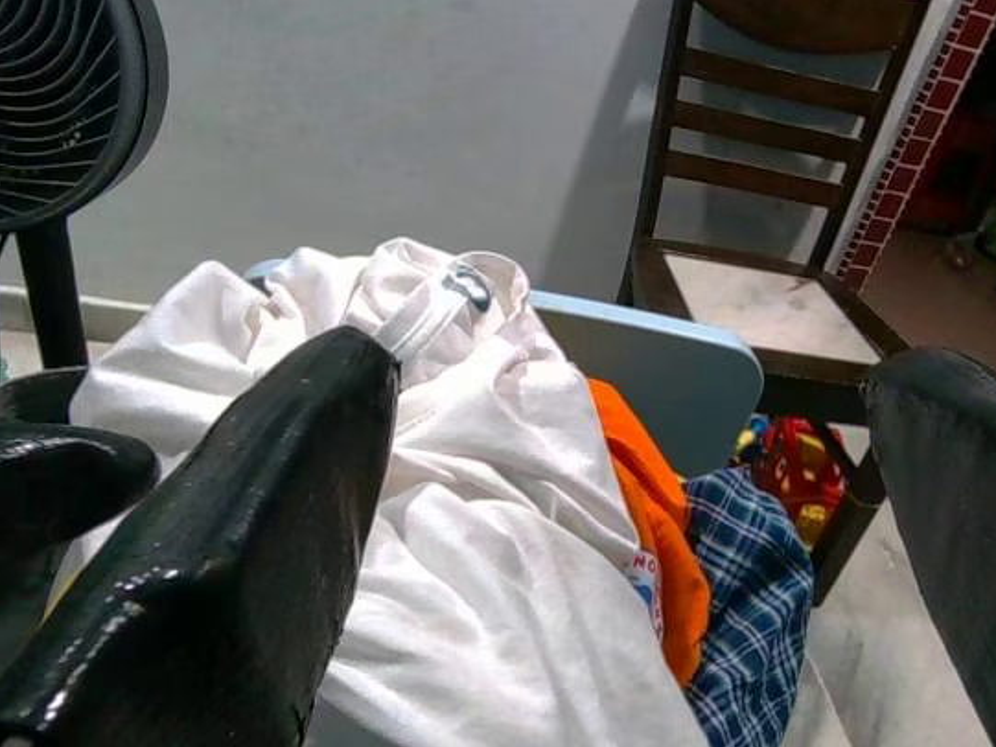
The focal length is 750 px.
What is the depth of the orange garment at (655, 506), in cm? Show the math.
Actual size ~ 14.7 cm
Opposite edges: (628, 407), (699, 663)
Size in the image = sqrt((699 - 628)**2 + (663 - 407)**2) = 266 px
Depth = focal length * actual size / size in the image = 750 * 14.7 / 266 = 41.4 cm
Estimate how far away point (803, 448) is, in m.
1.215
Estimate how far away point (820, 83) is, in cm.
115.9
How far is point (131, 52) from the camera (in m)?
0.513
